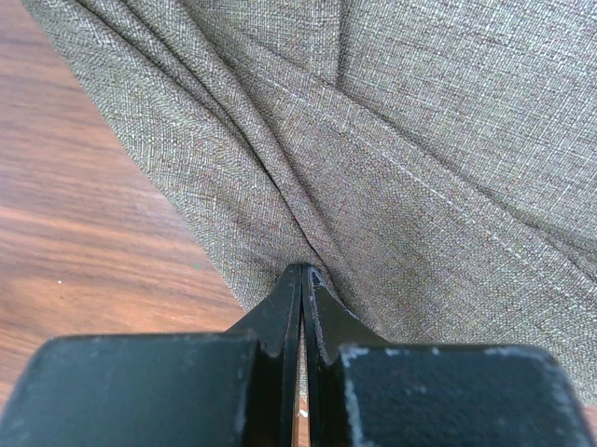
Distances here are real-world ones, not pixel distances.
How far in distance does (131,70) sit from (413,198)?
0.101m

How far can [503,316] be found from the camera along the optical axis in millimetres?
136

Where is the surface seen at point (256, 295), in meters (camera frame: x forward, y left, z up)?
(0.148, 0.020, -0.027)

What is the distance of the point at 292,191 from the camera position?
0.427 ft

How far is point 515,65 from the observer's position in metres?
0.110

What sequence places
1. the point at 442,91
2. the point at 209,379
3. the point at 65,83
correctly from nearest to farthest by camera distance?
the point at 209,379
the point at 442,91
the point at 65,83

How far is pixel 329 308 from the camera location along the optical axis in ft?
0.317

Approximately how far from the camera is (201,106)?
4.63 inches

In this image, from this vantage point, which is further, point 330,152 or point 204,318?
point 204,318

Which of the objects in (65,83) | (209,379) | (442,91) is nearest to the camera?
(209,379)

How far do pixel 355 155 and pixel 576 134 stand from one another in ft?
0.226

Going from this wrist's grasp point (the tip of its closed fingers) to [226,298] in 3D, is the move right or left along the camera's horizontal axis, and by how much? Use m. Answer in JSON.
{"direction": "left", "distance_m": 0.036}

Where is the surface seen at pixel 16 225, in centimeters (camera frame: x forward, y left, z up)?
(18.1, 14.5, 0.2)

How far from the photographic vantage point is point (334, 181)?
133 millimetres

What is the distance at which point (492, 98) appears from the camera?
0.115m

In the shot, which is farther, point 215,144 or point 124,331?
point 124,331

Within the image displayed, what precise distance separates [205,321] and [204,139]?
3.84 inches

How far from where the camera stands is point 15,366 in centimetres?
23.0

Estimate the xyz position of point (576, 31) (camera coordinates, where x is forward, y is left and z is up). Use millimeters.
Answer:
(104, -78, 57)

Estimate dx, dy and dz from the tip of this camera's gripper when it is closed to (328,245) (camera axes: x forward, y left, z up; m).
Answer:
(-0.011, -0.010, 0.012)

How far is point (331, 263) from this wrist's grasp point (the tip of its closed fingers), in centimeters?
1.5

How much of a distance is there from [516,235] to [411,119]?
0.054 meters

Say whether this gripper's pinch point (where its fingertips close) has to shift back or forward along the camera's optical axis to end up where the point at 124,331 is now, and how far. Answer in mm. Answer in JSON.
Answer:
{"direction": "forward", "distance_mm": 47}

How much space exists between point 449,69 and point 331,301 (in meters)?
0.080

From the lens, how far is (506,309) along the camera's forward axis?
135 millimetres

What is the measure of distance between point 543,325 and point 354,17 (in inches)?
4.95

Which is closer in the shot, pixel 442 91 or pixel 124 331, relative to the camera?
pixel 442 91
